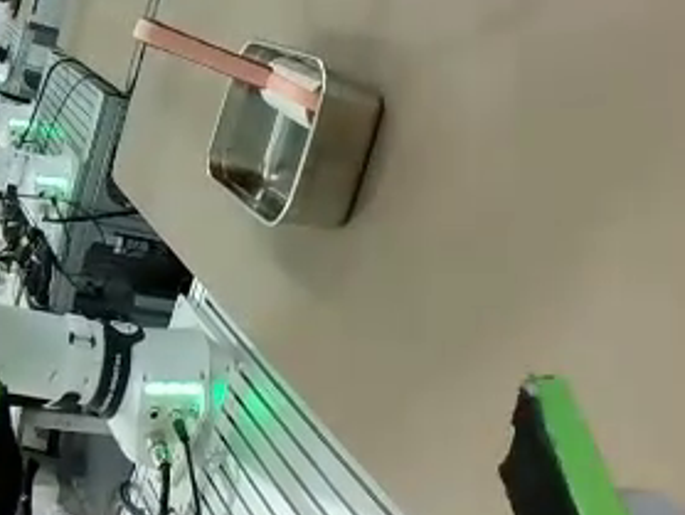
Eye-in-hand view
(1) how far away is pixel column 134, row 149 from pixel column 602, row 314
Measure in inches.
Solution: about 33.9 in
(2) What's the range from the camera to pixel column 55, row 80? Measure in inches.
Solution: about 108.2 in
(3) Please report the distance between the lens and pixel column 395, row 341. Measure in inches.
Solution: about 22.9 in
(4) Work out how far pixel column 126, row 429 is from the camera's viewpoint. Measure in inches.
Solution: about 44.4 in
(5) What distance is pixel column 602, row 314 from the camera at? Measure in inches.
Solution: about 17.1 in
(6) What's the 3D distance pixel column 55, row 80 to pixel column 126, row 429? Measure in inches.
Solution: about 75.5 in
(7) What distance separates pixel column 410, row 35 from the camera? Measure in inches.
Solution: about 24.7 in
